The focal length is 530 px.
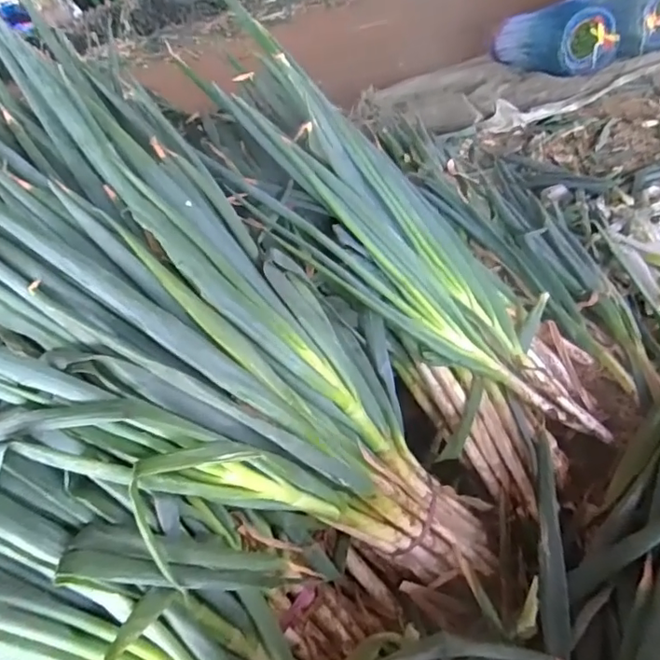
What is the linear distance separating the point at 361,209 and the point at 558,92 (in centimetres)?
185.4

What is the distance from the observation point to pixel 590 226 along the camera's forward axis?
1323mm

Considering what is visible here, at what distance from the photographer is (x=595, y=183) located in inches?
60.76

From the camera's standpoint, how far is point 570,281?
1128 millimetres

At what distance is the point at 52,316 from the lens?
0.569m

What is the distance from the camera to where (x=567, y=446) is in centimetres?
102.3

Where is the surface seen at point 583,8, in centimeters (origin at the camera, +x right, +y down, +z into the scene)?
(108.4, -137.5, 215.6)

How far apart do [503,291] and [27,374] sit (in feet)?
2.681

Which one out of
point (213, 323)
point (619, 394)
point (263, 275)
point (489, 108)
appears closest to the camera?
point (213, 323)

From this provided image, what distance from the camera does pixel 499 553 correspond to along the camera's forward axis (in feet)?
2.799

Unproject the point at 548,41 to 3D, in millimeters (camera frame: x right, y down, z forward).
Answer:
(986, -1302, 2284)

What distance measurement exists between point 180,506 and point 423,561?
15.41 inches

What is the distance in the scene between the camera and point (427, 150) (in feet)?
4.542

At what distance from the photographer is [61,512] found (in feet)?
1.937

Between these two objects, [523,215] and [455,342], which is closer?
[455,342]

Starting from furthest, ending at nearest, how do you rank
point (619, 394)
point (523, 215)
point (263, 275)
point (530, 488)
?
point (523, 215) → point (619, 394) → point (530, 488) → point (263, 275)

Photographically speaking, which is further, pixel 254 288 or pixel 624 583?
pixel 624 583

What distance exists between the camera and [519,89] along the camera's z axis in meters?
2.195

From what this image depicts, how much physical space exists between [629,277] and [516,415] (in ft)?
1.718

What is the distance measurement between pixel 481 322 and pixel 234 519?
1.746 feet

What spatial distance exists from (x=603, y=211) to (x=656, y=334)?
0.414 m

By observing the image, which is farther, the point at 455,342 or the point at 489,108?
the point at 489,108

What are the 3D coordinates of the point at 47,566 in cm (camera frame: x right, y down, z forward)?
(-29.8, 24.9, 58.0)
